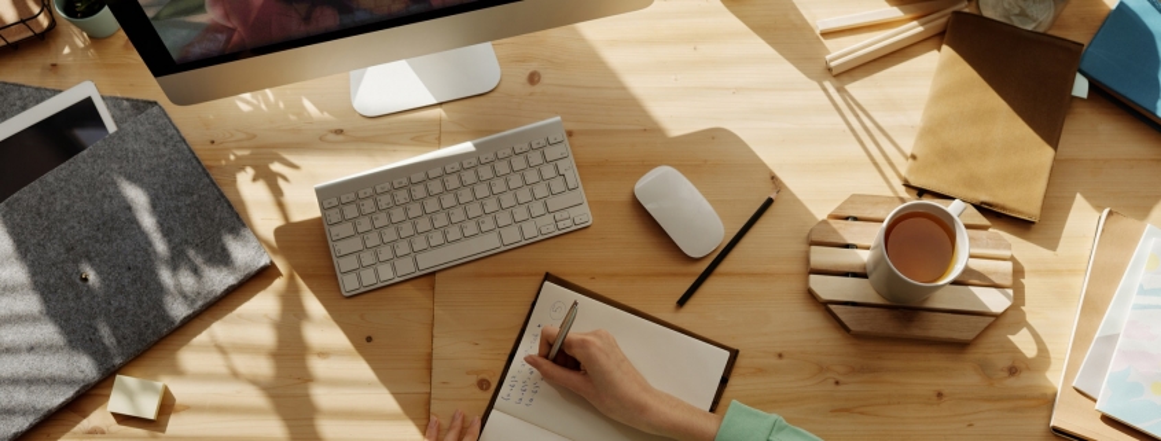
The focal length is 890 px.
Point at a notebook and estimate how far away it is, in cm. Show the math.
Position in the image: (995, 114)
Edges: (970, 202), (1017, 29)
Span in pixels = sqrt((1017 - 970)^2 + (202 - 29)^2) = 179 px
Actual span: about 19.9 cm
Depth = focal length * actual span / span in pixels = 890 * 19.9 / 179 = 98.9 cm
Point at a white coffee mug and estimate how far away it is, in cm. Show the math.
Position in the image: (896, 278)
Edges: (880, 294), (966, 205)
Span in pixels = sqrt((966 - 880)^2 + (294 - 205)^2) = 124 px
Actual span: about 12.1 cm
Depth = focal length * actual span / span in pixels = 890 * 12.1 / 124 = 86.8 cm
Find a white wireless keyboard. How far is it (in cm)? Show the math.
Position in the image: (452, 206)
Edges: (331, 242), (576, 171)
Span in pixels = sqrt((576 - 331)^2 + (242 - 171)^2) = 255 px
Actual span: about 27.3 cm
Depth = focal length * actual span / span in pixels = 890 * 27.3 / 255 = 95.3 cm
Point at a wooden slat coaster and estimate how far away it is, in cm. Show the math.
Position in the image: (917, 318)
Edges: (809, 257), (1011, 298)
Span in pixels = sqrt((1011 - 809)^2 + (298 - 257)^2) = 206 px
Actual span: about 21.4 cm
Depth = focal length * actual span / span in pixels = 890 * 21.4 / 206 = 92.5 cm
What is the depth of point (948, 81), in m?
1.012
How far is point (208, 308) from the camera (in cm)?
93.5
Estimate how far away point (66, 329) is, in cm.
89.9
